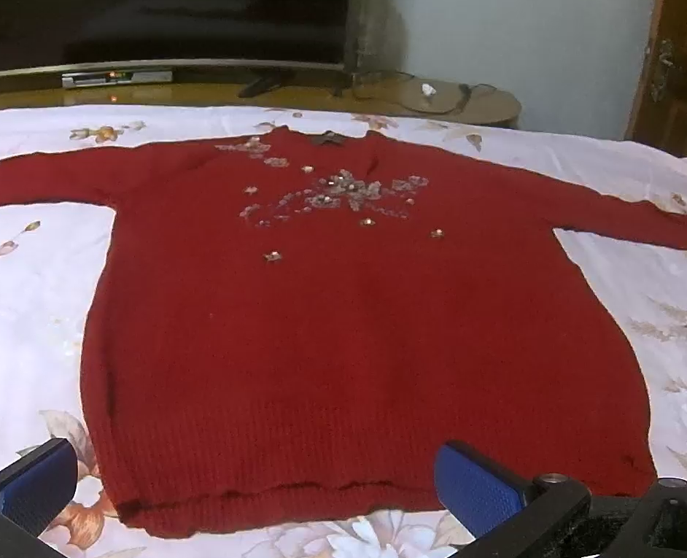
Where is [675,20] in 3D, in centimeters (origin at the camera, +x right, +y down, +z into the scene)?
(101.2, -76.8, 126.9)

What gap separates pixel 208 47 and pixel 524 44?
2.986 feet

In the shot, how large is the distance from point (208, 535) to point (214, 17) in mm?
1160

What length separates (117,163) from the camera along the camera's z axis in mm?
582

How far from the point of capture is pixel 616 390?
1.160ft

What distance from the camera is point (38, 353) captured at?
1.082 feet

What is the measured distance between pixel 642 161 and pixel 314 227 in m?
0.69

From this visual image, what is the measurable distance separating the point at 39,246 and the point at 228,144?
0.30 meters

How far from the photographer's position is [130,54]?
44.98 inches

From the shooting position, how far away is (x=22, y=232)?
1.470ft

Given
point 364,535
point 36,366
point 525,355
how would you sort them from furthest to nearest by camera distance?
point 525,355 > point 36,366 > point 364,535

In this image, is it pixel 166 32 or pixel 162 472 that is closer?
pixel 162 472

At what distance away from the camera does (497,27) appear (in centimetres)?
142.4

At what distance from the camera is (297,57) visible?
1.20 meters

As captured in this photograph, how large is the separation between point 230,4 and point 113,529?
45.60 inches

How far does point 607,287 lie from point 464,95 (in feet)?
3.33

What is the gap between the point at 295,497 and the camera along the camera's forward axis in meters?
0.26

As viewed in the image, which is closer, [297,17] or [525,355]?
[525,355]

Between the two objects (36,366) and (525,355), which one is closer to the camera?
(36,366)

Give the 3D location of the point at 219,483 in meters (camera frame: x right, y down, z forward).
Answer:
(-0.061, 0.104, 0.261)

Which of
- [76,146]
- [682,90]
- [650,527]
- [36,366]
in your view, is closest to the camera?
[650,527]

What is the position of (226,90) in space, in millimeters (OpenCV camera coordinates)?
(-257, -438, 1188)

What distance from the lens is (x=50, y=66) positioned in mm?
1122
